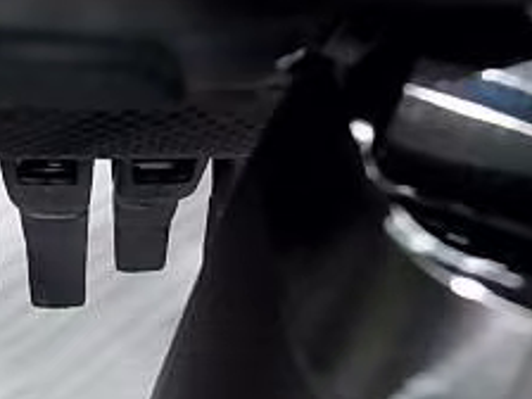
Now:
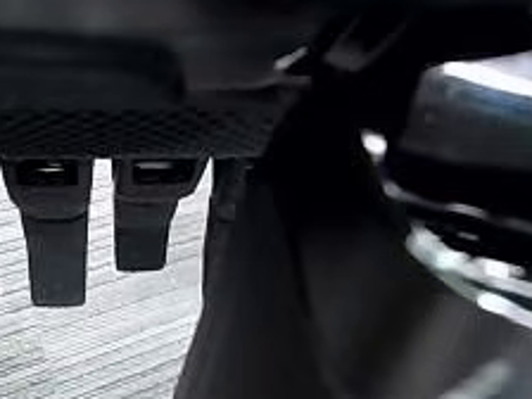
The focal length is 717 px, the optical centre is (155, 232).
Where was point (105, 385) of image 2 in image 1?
hidden
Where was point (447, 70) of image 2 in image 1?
moved
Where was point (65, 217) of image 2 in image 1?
on the gripper
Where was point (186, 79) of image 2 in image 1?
on the gripper
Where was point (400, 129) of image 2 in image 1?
on the gripper
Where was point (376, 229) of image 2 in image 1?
on the gripper
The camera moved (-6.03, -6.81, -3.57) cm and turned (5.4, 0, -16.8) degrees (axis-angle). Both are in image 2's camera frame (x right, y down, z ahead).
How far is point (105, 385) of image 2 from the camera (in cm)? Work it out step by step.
In image 1: hidden, so can't triangulate
Estimated depth ≈ 64.8 cm
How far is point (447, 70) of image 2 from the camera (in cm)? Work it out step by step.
In image 1: it moved, so can't triangulate
Estimated depth ≈ 5.9 cm
